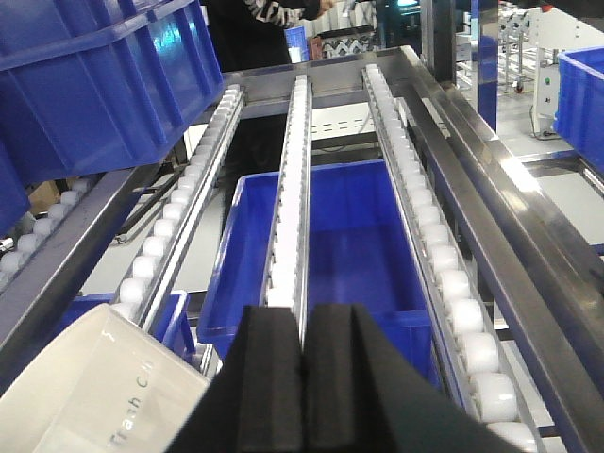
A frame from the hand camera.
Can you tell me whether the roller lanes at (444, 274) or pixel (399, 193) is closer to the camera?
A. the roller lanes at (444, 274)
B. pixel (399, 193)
A
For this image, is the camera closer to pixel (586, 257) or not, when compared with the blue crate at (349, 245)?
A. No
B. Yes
B
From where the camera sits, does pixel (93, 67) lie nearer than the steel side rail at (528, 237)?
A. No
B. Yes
A
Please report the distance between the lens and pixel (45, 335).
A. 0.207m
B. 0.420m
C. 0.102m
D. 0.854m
B
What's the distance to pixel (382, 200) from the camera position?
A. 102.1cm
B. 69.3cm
A
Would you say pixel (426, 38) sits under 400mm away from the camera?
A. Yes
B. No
B
